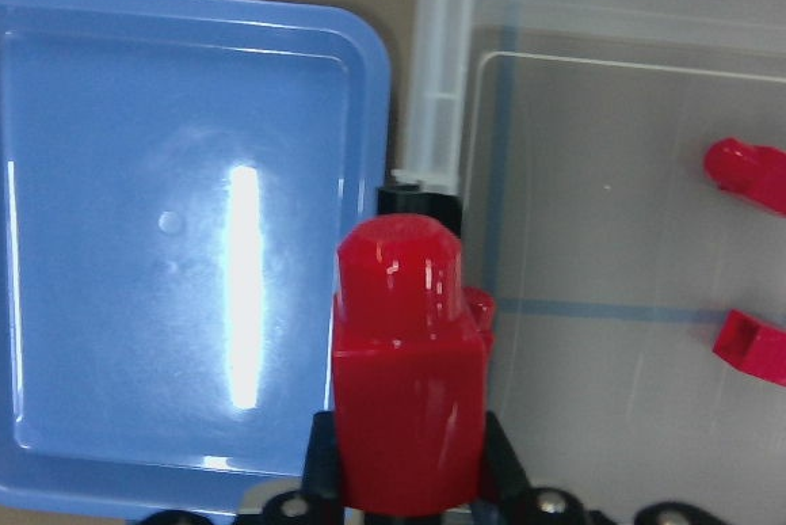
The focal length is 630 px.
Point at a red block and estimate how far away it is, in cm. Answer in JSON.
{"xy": [414, 339], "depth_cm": 13.5}
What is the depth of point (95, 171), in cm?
39.5
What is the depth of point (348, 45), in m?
0.356
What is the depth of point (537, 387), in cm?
41.4
